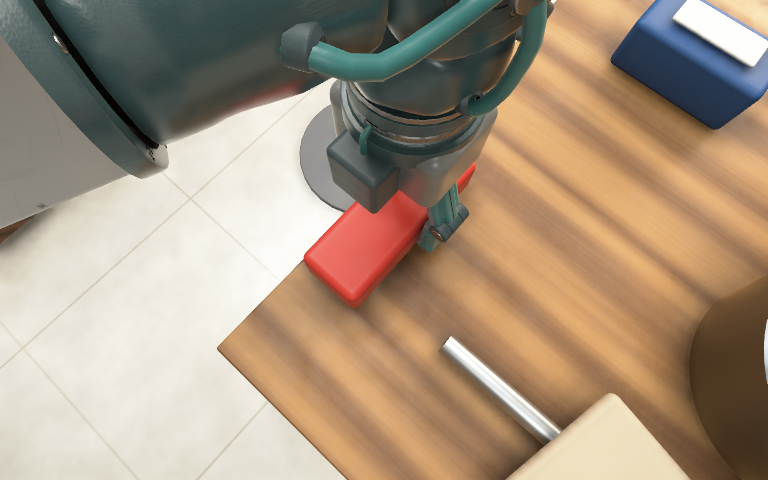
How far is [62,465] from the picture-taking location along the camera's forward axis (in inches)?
36.27

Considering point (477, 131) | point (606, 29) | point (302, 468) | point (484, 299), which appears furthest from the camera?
point (302, 468)

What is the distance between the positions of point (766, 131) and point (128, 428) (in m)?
1.170

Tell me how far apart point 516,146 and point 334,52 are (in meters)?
0.301

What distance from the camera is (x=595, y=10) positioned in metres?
0.411

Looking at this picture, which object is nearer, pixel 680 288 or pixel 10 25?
pixel 10 25

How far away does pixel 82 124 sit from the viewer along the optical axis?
77 millimetres

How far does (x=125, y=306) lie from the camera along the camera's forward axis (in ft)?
3.370

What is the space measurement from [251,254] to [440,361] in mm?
850

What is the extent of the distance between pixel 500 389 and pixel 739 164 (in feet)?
0.932

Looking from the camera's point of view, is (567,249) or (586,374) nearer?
(586,374)

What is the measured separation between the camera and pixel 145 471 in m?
0.921

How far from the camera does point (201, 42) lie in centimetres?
8.2

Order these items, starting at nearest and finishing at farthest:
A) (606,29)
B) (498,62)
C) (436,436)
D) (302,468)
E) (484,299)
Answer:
1. (498,62)
2. (436,436)
3. (484,299)
4. (606,29)
5. (302,468)

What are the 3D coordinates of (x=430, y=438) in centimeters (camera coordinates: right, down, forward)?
(3.1, 13.4, 29.3)

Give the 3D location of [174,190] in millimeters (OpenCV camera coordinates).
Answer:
(-542, -128, 1122)

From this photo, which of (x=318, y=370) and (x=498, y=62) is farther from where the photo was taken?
(x=318, y=370)

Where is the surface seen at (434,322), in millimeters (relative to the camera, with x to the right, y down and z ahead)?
(37, 60, 317)

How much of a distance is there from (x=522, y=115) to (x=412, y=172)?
211mm

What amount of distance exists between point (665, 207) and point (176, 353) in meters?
0.998

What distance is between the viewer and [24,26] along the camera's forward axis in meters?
0.065

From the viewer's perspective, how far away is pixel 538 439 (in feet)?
0.938

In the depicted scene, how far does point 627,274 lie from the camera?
0.332m
